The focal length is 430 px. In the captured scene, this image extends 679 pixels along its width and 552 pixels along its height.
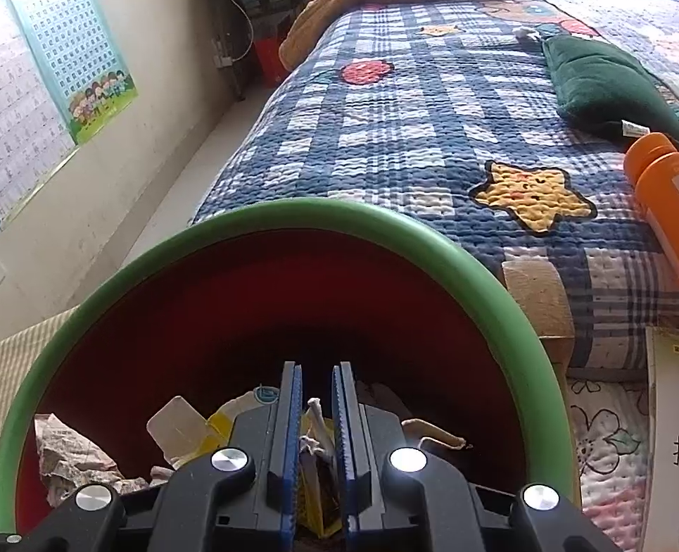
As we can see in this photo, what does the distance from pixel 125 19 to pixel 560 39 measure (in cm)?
146.7

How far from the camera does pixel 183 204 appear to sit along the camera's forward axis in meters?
1.44

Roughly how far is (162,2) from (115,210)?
0.99 metres

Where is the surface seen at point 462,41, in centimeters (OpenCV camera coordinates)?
(21.1, -38.8, 62.9)

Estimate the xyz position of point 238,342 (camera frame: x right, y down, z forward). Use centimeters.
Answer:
(-5.9, 3.9, 24.7)

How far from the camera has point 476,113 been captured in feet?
1.40

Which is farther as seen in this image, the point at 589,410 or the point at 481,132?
the point at 481,132

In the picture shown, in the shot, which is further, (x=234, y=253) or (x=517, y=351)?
(x=234, y=253)

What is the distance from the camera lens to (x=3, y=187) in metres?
0.82

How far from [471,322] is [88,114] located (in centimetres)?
138.1

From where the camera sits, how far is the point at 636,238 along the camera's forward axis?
26.3cm

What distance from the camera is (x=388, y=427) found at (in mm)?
93

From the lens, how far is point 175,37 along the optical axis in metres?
1.58

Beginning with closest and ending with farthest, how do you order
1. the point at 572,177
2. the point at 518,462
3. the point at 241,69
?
1. the point at 518,462
2. the point at 572,177
3. the point at 241,69

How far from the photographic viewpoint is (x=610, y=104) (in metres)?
0.35

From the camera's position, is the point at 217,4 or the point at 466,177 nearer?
the point at 466,177

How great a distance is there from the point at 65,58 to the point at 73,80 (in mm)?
78

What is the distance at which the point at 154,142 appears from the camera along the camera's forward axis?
57.85 inches

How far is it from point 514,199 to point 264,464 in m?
0.28

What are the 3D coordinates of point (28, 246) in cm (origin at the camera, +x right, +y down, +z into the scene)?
(-79.4, -7.4, 90.2)

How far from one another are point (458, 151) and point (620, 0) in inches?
43.04

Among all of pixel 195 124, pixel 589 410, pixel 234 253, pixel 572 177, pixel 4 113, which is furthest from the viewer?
pixel 195 124

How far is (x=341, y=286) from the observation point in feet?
0.66
